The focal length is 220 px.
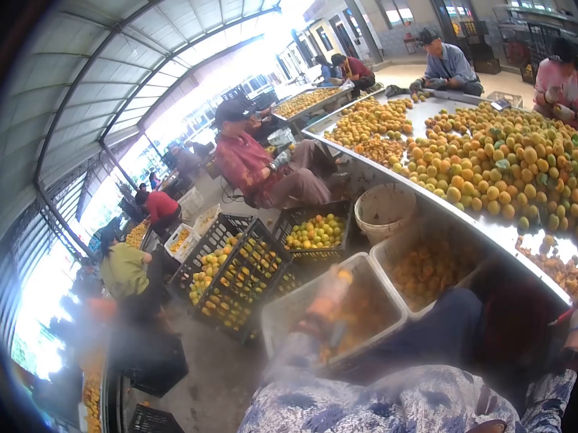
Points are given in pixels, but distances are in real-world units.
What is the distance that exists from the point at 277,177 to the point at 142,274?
1.25m

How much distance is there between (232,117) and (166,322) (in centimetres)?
144.0

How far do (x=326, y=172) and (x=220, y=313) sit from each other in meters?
1.30

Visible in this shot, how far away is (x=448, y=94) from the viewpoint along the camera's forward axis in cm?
120.6

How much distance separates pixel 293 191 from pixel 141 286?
128.1 cm

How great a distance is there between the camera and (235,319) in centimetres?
80.9

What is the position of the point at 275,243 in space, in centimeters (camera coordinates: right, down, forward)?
(-6.0, 11.5, 96.0)

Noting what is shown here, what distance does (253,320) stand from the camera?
0.88 m

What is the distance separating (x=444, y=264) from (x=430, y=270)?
79 millimetres

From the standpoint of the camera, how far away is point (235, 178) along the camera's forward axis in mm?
1255

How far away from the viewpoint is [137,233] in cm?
263.1

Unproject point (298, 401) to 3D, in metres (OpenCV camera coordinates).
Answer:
(0.002, 0.199, 0.178)

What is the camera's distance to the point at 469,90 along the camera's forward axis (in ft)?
3.71

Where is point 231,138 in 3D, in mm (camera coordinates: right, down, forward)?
(-351, -461, 1234)

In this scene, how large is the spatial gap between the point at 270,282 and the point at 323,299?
0.53 metres

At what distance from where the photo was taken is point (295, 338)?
1.192ft

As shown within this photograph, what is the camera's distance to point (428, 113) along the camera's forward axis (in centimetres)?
119.5

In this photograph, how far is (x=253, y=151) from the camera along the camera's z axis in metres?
1.33
